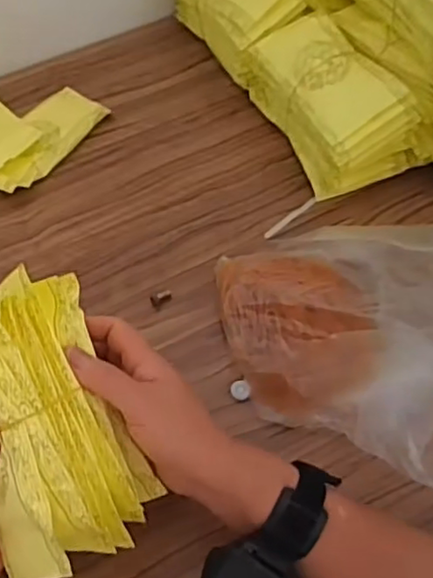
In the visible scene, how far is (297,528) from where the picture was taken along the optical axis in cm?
38.4

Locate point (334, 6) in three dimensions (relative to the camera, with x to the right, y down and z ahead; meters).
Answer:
(0.126, -0.297, 0.718)

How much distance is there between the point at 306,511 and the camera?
1.272ft

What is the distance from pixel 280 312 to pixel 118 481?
0.225m

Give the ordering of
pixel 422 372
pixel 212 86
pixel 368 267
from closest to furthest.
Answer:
pixel 422 372 → pixel 368 267 → pixel 212 86

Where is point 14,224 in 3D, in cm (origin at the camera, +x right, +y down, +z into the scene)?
(-20.8, -6.4, 65.2)

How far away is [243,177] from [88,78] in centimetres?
24.6

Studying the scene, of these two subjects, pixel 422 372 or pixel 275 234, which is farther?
pixel 275 234

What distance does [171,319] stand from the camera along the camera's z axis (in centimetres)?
58.7

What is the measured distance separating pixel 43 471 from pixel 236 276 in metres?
0.274

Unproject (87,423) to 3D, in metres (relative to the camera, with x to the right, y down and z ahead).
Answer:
(-0.083, 0.087, 0.391)

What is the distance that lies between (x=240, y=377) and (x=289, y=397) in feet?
0.254

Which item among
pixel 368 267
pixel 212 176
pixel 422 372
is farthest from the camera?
pixel 212 176

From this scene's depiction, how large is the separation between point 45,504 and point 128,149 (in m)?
0.463

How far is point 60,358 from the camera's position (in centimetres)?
39.2

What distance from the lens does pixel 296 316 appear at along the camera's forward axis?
0.550 meters

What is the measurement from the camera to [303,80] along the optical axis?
0.651m

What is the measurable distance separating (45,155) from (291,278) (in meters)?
0.313

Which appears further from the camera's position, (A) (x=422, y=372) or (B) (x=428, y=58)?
(B) (x=428, y=58)

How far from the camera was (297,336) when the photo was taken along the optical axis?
1.776 feet

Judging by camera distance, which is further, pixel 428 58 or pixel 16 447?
pixel 428 58

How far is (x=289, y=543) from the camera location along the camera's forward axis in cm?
38.2

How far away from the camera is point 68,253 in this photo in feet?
2.073
